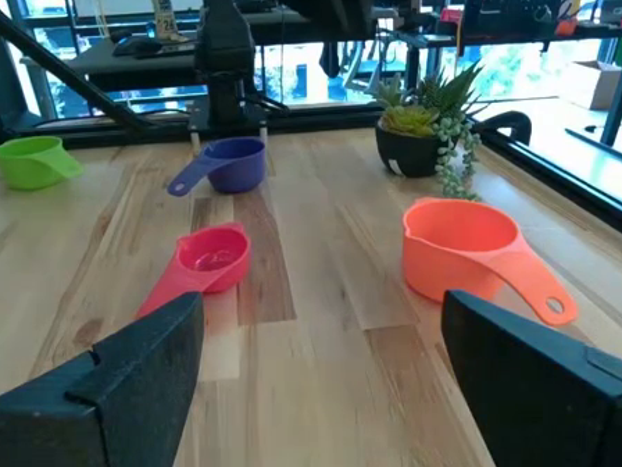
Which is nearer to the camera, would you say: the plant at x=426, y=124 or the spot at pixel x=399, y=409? spot at pixel x=399, y=409
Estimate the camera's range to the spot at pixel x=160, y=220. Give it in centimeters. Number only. 47.4
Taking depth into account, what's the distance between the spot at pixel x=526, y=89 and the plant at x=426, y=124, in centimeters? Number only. 350.7
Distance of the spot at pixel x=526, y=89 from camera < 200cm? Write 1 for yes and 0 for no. 0
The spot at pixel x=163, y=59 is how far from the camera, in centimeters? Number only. 104.4
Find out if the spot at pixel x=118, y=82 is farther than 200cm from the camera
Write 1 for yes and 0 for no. 0
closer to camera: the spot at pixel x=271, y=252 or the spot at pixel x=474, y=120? spot at pixel x=271, y=252
